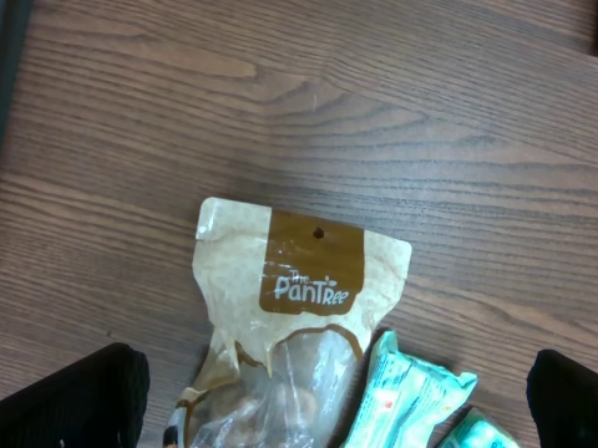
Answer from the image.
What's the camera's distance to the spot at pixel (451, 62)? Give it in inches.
Maybe 11.6 inches.
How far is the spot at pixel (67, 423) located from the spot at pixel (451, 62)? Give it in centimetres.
I'd say 31.1 centimetres.
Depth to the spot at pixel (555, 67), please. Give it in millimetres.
The depth is 292 millimetres.
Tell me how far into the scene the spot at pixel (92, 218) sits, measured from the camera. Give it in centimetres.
Approximately 30.6 centimetres.
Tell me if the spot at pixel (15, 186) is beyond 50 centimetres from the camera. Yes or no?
No
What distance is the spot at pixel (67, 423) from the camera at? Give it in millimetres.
76 millimetres or so.
